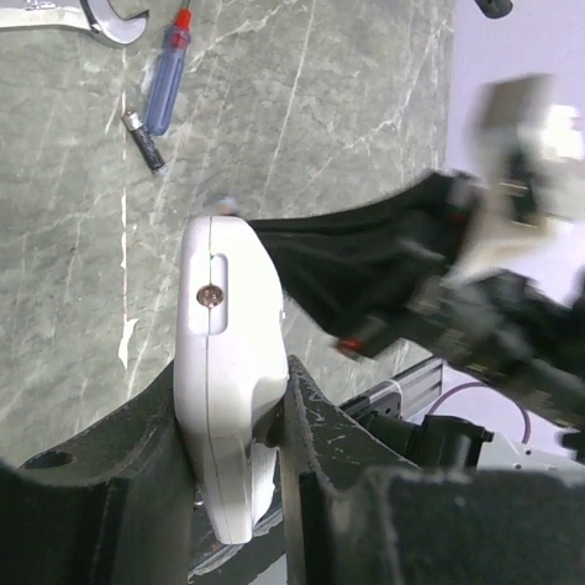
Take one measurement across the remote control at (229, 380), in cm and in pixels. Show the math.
Real size ~ 2.2 cm
Endpoints: (173, 380), (286, 380)
Apparent size = 286 - 173 = 113 px
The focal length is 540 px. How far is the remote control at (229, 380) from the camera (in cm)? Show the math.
Distance from the camera = focal length * real size / apparent size = 540 * 2.2 / 113 = 10.5 cm
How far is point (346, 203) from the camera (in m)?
0.563
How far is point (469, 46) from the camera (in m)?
0.794
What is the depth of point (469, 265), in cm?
22.4
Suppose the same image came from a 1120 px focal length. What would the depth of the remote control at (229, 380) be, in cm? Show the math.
Distance from the camera = focal length * real size / apparent size = 1120 * 2.2 / 113 = 21.8 cm
